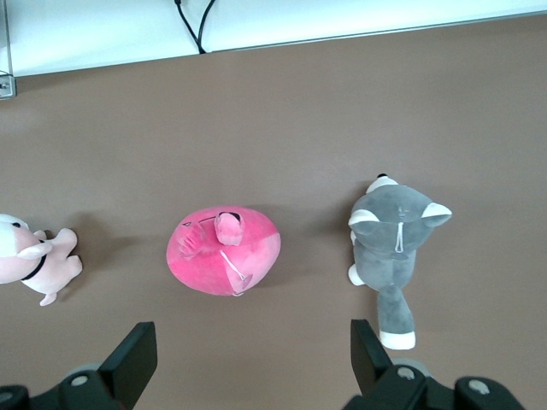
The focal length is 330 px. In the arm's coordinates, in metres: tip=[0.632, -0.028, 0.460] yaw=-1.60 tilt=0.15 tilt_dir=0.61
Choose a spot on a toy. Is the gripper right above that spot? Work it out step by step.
Toy: at (394, 218)
Spot straight below the gripper: (290, 239)
Error right in the image: about 0.151 m
Error up in the image: about 0.042 m
Image right, in the arm's axes = (cos(yaw), sin(yaw)) = (cos(-1.60), sin(-1.60)) = (-0.029, -1.000)
Image up, in the arm's axes = (-sin(yaw), cos(yaw)) = (1.000, -0.029)
Move = error right * image right + error up * image up = 0.151 * (-0.029, -1.000) + 0.042 * (1.000, -0.029) = (0.038, -0.152) m
Goal = tip + move = (0.632, -0.028) + (0.038, -0.152) = (0.670, -0.180) m
Length of the move = sqrt(0.038^2 + (-0.152)^2) = 0.157 m
Lined up (within 0.02 m)? 0.157 >= 0.02, so no
